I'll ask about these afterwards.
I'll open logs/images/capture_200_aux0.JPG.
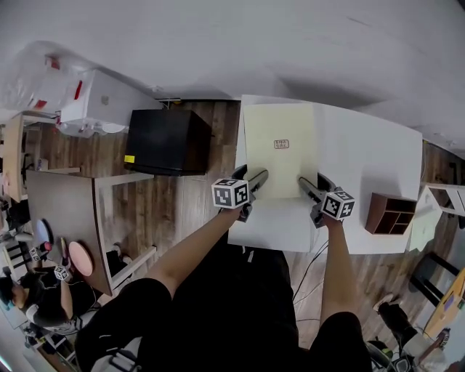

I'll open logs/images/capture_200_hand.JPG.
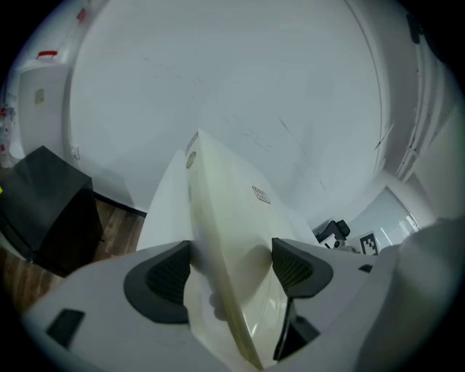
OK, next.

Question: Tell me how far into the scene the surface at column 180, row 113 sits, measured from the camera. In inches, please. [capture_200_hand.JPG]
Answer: ~15.2 inches

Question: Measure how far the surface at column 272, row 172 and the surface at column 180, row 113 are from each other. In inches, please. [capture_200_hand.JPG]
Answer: ~23.7 inches

